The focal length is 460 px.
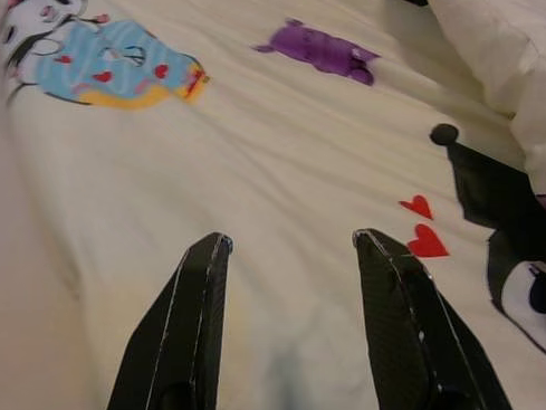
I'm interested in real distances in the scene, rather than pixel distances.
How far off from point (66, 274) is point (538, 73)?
31.3 cm

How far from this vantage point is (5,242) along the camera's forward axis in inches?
10.24

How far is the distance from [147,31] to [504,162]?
0.306 metres

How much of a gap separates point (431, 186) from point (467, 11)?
0.144 metres

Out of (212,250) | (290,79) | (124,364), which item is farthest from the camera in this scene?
(290,79)

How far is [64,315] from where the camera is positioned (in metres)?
0.236

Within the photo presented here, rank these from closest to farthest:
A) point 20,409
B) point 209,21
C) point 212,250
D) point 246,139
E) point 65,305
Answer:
point 212,250 < point 20,409 < point 65,305 < point 246,139 < point 209,21

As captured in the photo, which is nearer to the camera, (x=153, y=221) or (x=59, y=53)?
(x=153, y=221)

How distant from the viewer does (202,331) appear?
0.253ft

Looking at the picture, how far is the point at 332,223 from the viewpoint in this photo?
11.26 inches

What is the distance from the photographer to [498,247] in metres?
0.292

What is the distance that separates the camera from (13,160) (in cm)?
30.3

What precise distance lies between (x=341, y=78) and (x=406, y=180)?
12.7 cm

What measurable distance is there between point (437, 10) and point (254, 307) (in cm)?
30.0

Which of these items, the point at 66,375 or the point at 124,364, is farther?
the point at 66,375

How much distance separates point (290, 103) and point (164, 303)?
0.306 meters

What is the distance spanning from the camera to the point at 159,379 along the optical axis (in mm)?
69

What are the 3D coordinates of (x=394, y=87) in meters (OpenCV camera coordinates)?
(0.108, -0.104, 0.408)

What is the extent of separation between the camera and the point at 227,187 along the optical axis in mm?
284

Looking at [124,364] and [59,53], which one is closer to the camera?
[124,364]

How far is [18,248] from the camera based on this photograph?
0.259 metres

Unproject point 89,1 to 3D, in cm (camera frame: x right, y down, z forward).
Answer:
(-16.0, -17.8, 39.7)

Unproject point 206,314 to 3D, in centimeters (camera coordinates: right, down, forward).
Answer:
(-1.2, 1.9, 8.1)
